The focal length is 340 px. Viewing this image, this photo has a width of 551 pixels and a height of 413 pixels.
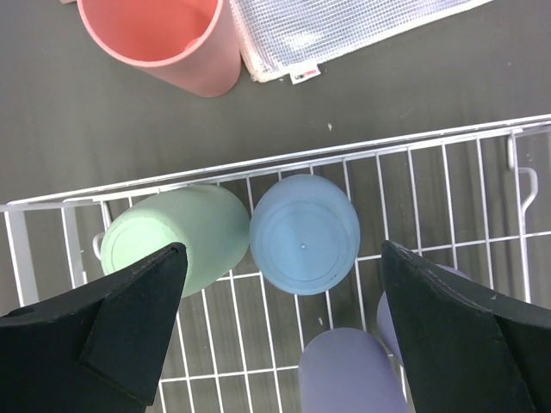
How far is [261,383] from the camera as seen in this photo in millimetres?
335

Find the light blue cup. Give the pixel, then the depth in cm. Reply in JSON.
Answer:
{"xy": [304, 234], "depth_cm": 17.1}

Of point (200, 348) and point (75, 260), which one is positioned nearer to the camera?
point (75, 260)

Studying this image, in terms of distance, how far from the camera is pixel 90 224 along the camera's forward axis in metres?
0.337

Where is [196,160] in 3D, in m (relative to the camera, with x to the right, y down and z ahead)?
(-0.080, -0.045, 0.324)

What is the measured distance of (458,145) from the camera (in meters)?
0.304

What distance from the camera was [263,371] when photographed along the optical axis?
33.3 centimetres

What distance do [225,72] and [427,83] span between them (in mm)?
181

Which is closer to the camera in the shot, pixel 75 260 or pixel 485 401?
pixel 485 401

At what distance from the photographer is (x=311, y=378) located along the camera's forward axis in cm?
24.1

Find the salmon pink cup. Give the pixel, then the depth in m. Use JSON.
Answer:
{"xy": [164, 39], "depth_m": 0.272}

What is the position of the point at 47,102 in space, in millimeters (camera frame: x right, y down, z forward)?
(-232, -104, 332)

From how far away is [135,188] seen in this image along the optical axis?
1.089 ft

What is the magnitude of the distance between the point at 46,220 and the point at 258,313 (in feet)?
0.776

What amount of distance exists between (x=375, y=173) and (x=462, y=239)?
0.101m

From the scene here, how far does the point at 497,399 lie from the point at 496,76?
31.5 cm

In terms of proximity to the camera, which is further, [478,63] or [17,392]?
[478,63]

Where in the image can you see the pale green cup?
(176, 239)

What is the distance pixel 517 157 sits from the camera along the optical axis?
0.990 feet

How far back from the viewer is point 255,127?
1.043ft
